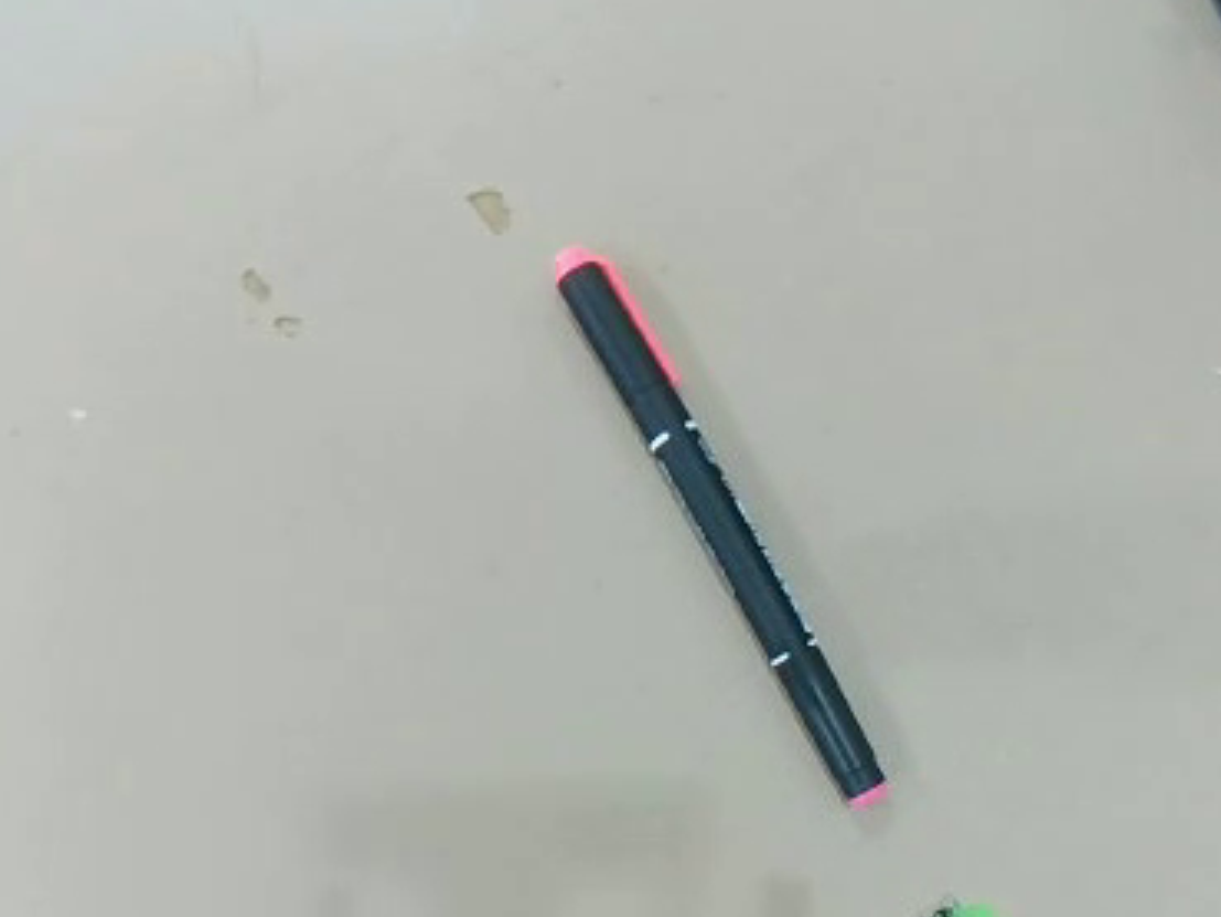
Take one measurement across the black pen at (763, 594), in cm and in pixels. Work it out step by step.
Actual span ≈ 13.7 cm
Edge pixels: (569, 248), (876, 797)
Apparent span = √((876 − 569)² + (797 − 248)²) = 629 px
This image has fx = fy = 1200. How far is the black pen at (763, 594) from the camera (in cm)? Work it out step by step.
Depth = focal length × actual span ÷ apparent span = 1200 × 13.7 ÷ 629 = 26.1 cm
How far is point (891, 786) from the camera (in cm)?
24.0
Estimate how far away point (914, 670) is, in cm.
24.2
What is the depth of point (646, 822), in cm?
24.7
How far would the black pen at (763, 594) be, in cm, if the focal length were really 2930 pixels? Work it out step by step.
Depth = focal length × actual span ÷ apparent span = 2930 × 13.7 ÷ 629 = 63.8 cm
